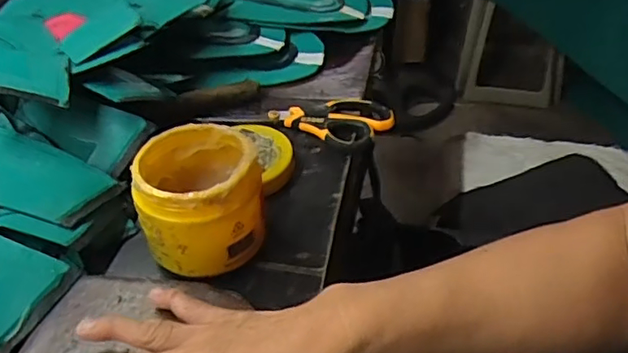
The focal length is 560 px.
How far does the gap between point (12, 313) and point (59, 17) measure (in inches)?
16.02

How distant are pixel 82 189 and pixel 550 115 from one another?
1.705 metres

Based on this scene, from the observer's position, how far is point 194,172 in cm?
46.1

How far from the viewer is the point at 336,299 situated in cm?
32.4

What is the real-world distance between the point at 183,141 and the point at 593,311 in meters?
0.309

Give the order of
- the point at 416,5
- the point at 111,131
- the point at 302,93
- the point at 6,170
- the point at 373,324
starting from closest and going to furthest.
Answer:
the point at 373,324 < the point at 6,170 < the point at 111,131 < the point at 302,93 < the point at 416,5

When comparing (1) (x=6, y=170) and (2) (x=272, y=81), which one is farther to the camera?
(2) (x=272, y=81)

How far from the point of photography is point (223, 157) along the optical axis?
1.517 ft

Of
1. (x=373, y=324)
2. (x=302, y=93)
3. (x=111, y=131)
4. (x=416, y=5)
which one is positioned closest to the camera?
(x=373, y=324)

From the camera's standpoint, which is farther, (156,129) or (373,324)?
(156,129)

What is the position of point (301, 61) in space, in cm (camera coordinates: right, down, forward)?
(-1.6, -14.2, 69.6)

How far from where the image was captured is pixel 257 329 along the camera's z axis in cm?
32.5

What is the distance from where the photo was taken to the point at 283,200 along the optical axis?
19.74 inches

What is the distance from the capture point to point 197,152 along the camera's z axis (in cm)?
45.5

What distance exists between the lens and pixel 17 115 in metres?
0.529

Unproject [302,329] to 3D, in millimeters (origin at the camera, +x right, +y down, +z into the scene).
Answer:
(-7, 85, 312)

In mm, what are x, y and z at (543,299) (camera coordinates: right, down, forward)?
(131, 70, 321)

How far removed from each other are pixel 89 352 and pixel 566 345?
29.4 centimetres

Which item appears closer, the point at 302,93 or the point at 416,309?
the point at 416,309

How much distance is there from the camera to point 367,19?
751 mm

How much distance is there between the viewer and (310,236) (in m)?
0.469

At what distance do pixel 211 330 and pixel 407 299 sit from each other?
0.387 feet

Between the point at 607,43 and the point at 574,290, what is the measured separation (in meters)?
1.646
